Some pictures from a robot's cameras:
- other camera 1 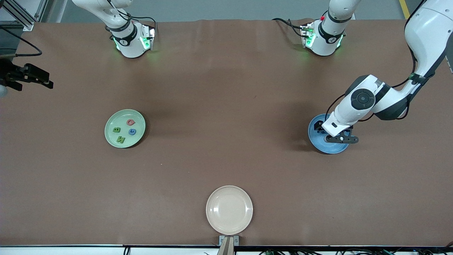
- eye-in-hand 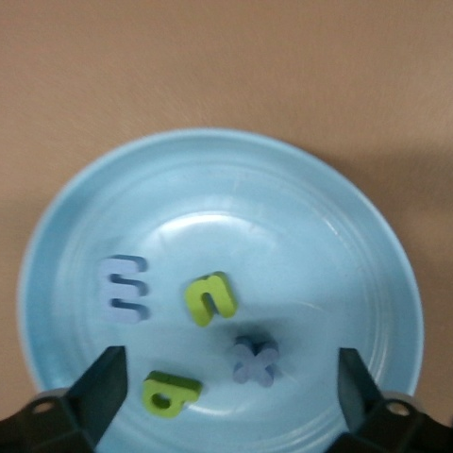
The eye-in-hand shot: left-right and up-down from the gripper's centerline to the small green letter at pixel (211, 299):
Left by 1 centimetre; up by 2 centimetres
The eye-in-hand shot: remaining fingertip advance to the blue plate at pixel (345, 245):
2 centimetres
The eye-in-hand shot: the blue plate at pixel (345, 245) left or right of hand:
Right
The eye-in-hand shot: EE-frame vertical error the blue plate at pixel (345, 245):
Up by 5 centimetres
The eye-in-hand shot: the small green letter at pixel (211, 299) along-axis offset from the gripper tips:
3 centimetres
